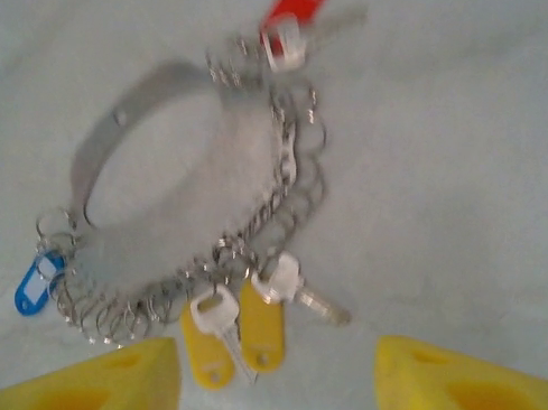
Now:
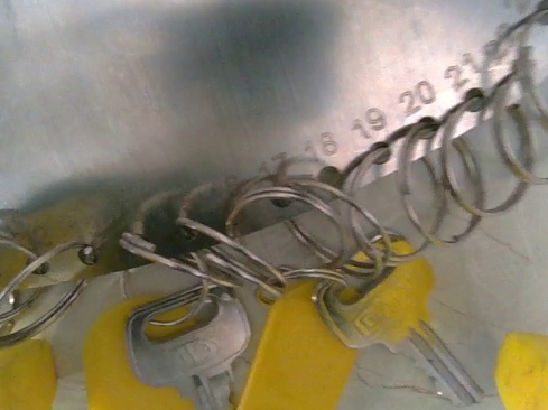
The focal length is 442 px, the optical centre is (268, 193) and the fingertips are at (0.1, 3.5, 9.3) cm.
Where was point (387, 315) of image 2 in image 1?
[283, 284]
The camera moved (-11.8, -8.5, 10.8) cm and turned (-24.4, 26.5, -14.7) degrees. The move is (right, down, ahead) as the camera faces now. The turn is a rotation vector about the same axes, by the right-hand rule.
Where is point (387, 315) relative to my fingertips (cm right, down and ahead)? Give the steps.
In image 1: (283, 284)
Lens distortion: small
Without the rotation = (283, 284) rotated by (24.4, -26.5, 14.7) degrees = (64, 62)
Disparity in x = 64 - 387 = -323 px
Pixels from centre = 64 - 268 = -204 px
Depth = (focal length * move right - pixels from centre * move ahead) / disparity = (442 * (-11.8) - (-204) * 10.8) / (-323) = (-5215.6 - (-2203.2)) / (-323) = -3012.4 / (-323) = 9.3 cm
Right of the camera = (x - centre x) * depth / focal length = (387 - 268) * 9.3 / 442 = 2.5 cm
Down from the camera = (y - centre y) * depth / focal length = (315 - 193) * 9.3 / 442 = 2.6 cm
Offset = (right, down, depth) - fingertips = (2.5, 2.6, 9.3) - (0.1, 3.5, 9.3) = (2.4, -0.9, 0.0) cm
Between the fingers? maybe
